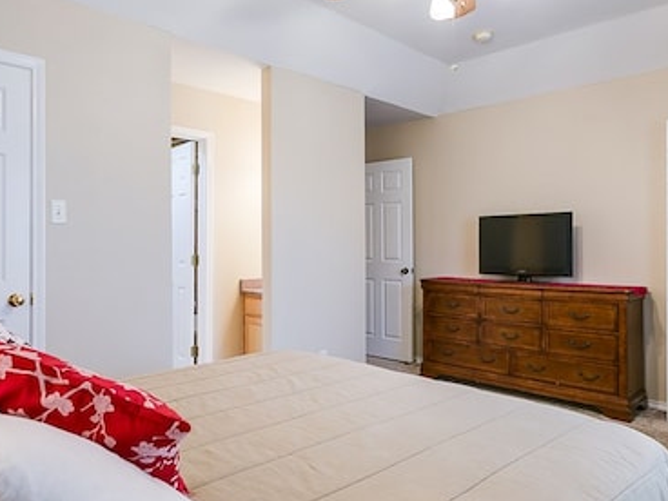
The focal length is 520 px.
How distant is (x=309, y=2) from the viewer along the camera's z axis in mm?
3641

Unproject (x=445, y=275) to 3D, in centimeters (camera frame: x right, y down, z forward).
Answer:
(109, 24, 513)

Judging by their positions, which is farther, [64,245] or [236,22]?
[236,22]

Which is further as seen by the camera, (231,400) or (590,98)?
(590,98)

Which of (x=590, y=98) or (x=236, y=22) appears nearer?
(x=236, y=22)

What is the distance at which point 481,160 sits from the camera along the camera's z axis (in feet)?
16.0

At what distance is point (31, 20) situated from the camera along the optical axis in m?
2.53

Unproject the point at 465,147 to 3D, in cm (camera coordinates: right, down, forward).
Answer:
(125, -99, 497)

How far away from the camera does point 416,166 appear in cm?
535

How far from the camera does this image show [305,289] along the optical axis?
3.91m

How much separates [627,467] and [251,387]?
3.74 ft

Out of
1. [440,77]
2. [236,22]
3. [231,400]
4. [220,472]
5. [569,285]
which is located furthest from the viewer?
[440,77]

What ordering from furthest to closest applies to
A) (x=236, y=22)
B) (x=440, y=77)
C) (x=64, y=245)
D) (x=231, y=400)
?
(x=440, y=77), (x=236, y=22), (x=64, y=245), (x=231, y=400)

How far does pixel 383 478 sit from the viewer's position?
45.1 inches

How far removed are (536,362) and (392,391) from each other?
265cm

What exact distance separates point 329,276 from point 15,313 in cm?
221

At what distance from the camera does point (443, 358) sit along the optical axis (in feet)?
15.1

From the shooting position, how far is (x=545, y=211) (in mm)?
4475

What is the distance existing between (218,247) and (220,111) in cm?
120

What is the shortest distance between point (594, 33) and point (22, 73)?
13.2 ft

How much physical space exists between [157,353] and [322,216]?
1.63m

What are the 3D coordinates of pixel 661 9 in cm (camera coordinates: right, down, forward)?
(237, -175, 378)

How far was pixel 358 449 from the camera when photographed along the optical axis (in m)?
1.30
